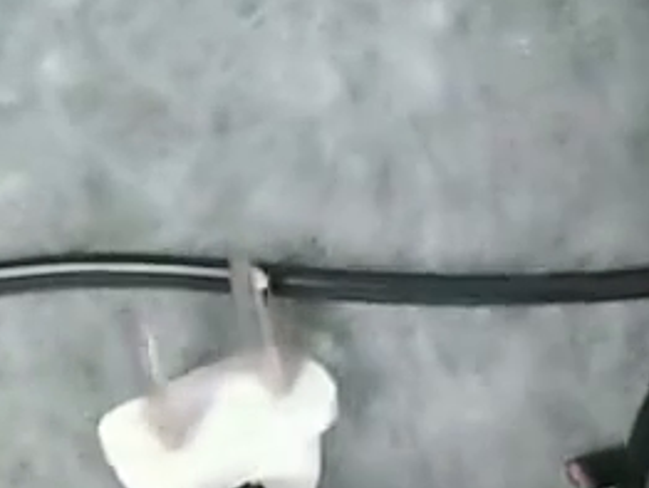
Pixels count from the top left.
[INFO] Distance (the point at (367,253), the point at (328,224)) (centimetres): 0.6
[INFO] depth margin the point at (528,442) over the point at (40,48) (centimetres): 2.3
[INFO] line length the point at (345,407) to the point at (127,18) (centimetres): 5.0
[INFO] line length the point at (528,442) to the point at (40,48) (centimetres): 7.3
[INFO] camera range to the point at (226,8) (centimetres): 11.6
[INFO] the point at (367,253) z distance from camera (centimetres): 12.7
